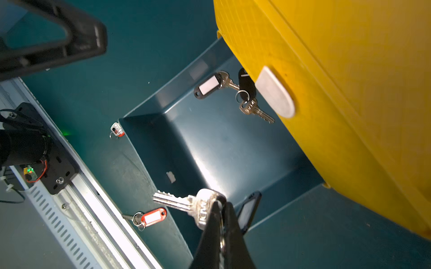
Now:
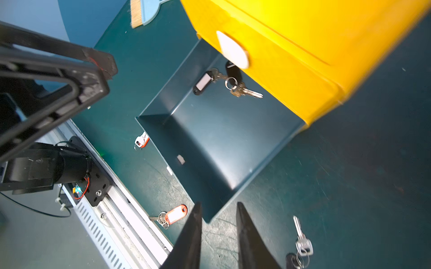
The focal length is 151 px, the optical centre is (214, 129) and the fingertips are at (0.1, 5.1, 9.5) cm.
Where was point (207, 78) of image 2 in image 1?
[213, 82]
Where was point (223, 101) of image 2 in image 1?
[228, 115]
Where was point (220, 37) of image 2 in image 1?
[263, 72]
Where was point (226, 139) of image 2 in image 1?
[225, 159]
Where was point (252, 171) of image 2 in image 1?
[247, 198]
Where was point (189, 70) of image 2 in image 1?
[194, 67]
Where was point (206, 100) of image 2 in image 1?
[209, 108]
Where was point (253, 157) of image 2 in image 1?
[251, 185]
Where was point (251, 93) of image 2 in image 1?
[262, 114]
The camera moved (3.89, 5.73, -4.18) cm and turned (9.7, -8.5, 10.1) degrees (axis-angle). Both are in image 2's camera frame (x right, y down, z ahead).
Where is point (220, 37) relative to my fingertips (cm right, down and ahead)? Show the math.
Match in image 1: (263, 72)
Lens distortion: small
Corrected for the turn = (263, 72) rotated by (-9.7, 8.5, -10.1) degrees = (277, 88)
Shift in x = 277 - 220 = 57 px
Pixels from centre = 277 - 214 = 63 px
Depth = (focal length · move right - pixels from centre · move ahead) / shift = (151 · 3.89 - 63 · (-4.18)) / 57 = (587.39 - (-263.34)) / 57 = 850.73 / 57 = 14.9 cm
Right of the camera ≈ 0.6 cm
Down from the camera ≈ -8.4 cm
Offset = (right, down, depth) - fingertips = (0.6, -8.4, 14.9) - (0.1, 5.1, 9.5) = (0.5, -13.5, 5.4) cm
Is that point where the fingertips would close? no
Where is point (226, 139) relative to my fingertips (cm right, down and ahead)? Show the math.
Match in image 1: (225, 159)
Lens distortion: small
Corrected for the turn = (225, 159) rotated by (-9.7, 8.5, -10.1) degrees = (257, 183)
Shift in y = 183 - 139 = 44 px
Pixels from centre = 183 - 129 = 54 px
Depth = (focal length · move down - pixels from centre · move ahead) / shift = (151 · 5.73 - 54 · (-4.18)) / 44 = (865.23 - (-225.72)) / 44 = 1090.95 / 44 = 24.8 cm
Right of the camera = (x - centre x) · depth / focal length = (226 - 214) · 24.8 / 151 = 2.0 cm
Down from the camera = (y - centre y) · depth / focal length = (139 - 129) · 24.8 / 151 = 1.6 cm
Offset = (right, down, depth) - fingertips = (2.0, 1.6, 24.8) - (0.1, 5.1, 9.5) = (1.9, -3.5, 15.3) cm
Is that point where the fingertips would close? no
